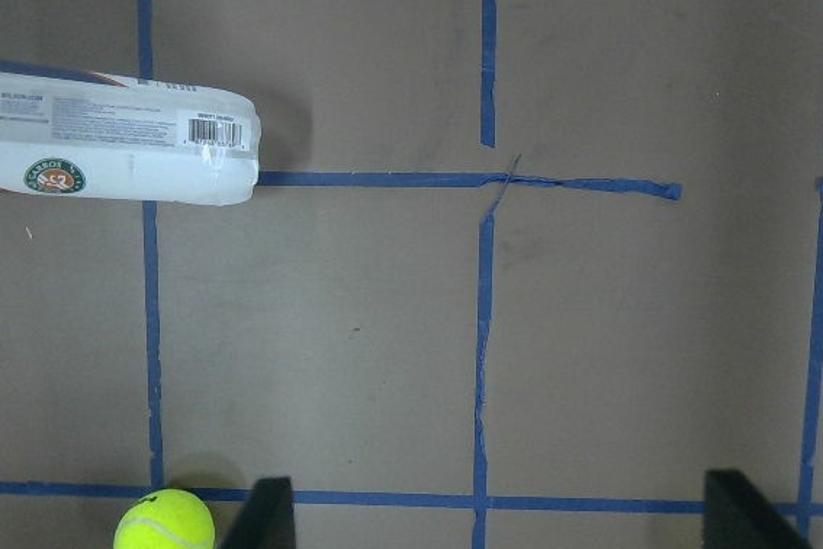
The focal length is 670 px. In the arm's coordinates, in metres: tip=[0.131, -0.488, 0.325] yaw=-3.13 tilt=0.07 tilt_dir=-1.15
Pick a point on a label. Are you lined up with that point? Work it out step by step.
Label: pixel (52, 175)
Where the gripper would land: (478, 310)
Error right in the picture: about -0.253 m
Error up in the picture: about 0.099 m
Picture right, in the arm's axes = (cos(yaw), sin(yaw)) = (cos(-3.13), sin(-3.13)) = (-1.000, -0.012)
Picture up, in the arm's axes = (-sin(yaw), cos(yaw)) = (0.012, -1.000)
Move = error right * picture right + error up * picture up = -0.253 * (-1.000, -0.012) + 0.099 * (0.012, -1.000) = (0.254, -0.096) m
New position = tip + move = (0.131, -0.488) + (0.254, -0.096) = (0.385, -0.584) m
Length of the move = sqrt(0.254^2 + (-0.096)^2) = 0.272 m
Lined up (within 0.02 m)? 0.272 >= 0.02, so no
